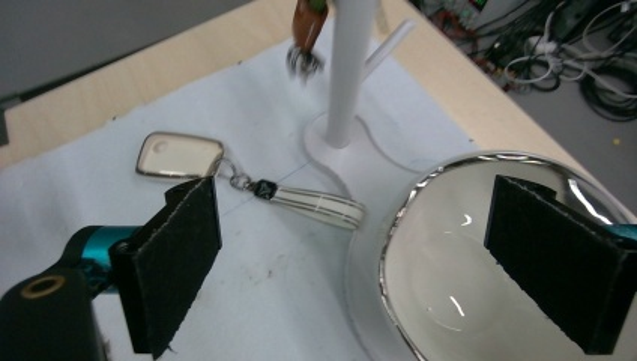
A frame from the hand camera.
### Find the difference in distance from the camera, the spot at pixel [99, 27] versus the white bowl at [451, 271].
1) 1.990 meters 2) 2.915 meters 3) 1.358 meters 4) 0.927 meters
4

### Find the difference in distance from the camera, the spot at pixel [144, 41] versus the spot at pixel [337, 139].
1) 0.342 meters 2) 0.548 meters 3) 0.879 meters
3

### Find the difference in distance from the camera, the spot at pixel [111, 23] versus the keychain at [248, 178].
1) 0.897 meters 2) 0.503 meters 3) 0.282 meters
1

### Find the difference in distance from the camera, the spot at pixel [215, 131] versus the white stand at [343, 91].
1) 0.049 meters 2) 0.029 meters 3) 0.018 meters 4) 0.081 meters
4

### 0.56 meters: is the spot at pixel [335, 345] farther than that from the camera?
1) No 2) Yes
1

